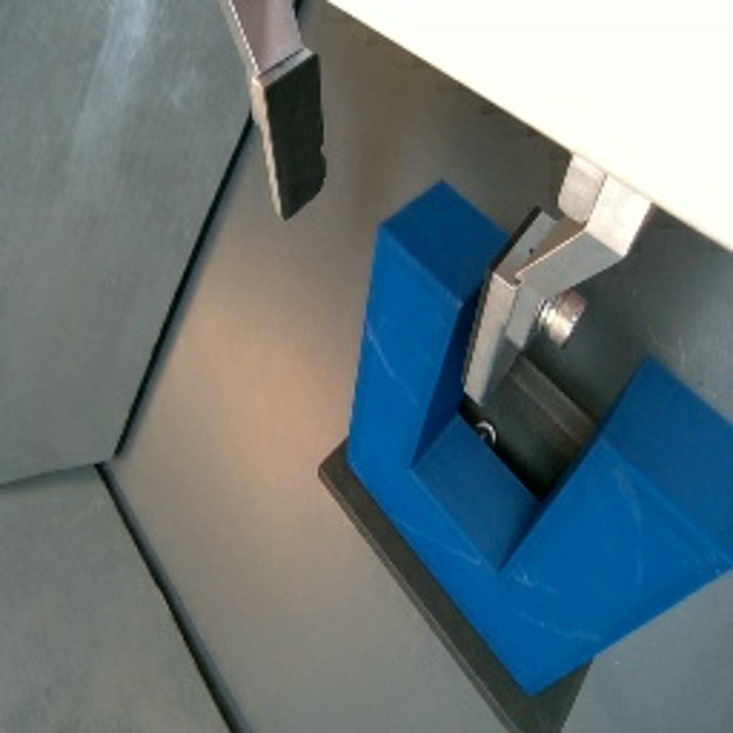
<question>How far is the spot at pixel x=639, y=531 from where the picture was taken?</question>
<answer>About 0.101 meters.</answer>
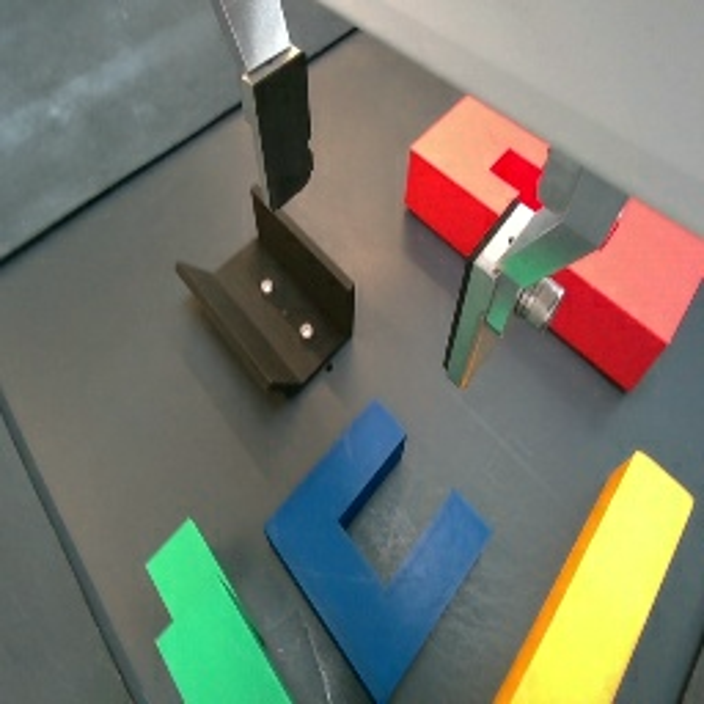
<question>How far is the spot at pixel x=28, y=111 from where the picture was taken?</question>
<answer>About 0.395 meters.</answer>
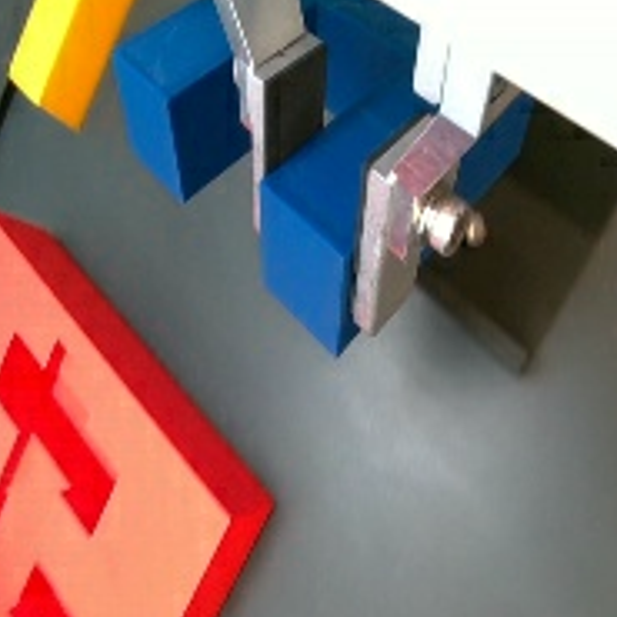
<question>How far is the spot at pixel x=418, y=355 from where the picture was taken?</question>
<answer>About 0.272 meters.</answer>
